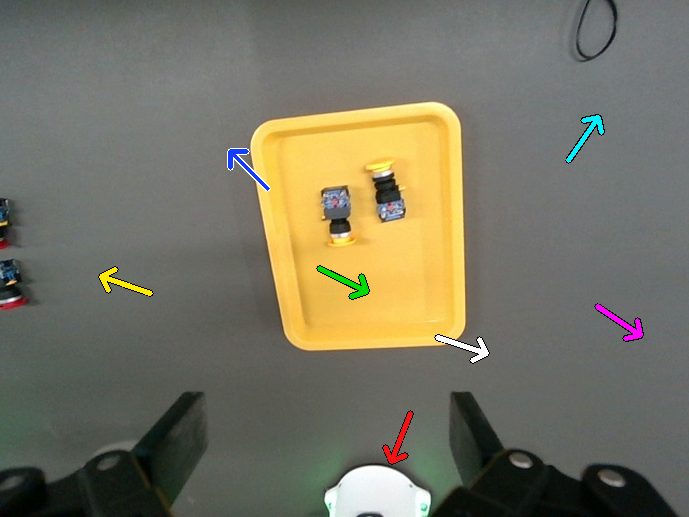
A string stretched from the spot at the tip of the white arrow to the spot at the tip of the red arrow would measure 0.266 meters.
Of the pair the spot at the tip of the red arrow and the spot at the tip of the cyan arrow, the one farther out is the spot at the tip of the red arrow.
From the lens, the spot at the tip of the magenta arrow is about 0.596 meters away.
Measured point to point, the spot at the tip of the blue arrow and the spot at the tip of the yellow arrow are 0.308 meters apart.
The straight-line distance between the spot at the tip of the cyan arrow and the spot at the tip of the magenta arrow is 0.319 meters.
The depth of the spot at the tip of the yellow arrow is 0.666 meters.
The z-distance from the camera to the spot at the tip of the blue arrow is 0.573 meters.
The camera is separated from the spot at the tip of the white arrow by 0.635 meters.
